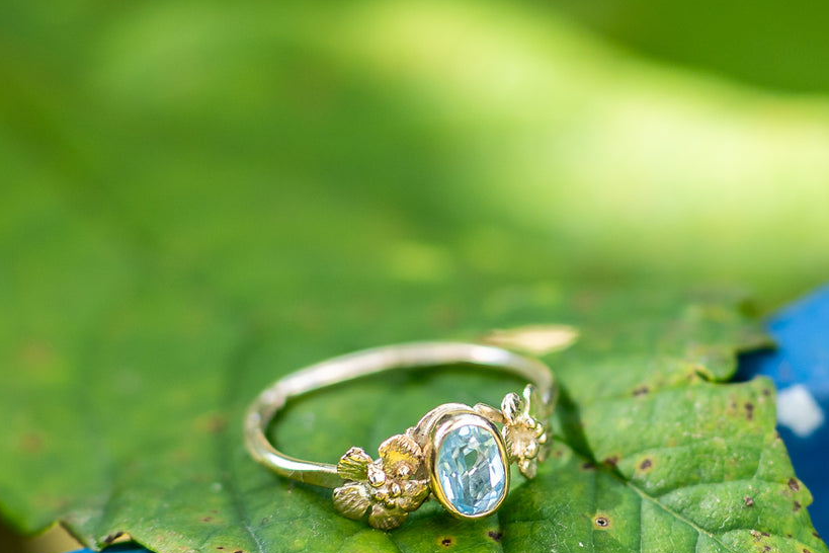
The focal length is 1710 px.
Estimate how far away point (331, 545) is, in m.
0.105
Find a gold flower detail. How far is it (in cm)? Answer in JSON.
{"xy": [382, 483], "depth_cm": 11.1}
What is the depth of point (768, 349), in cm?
11.5
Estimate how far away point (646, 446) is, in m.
0.108
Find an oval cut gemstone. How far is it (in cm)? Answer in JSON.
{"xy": [472, 470], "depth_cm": 10.9}
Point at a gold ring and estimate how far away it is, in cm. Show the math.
Location: (423, 450)
Edge pixels: (248, 447), (546, 428)
Size in pixels = sqrt((546 - 248)^2 + (447 - 428)^2) = 299 px
Real size: about 2.0 cm
Distance from the camera = focal length * real size / size in pixels = 1710 * 2.0 / 299 = 11.4 cm
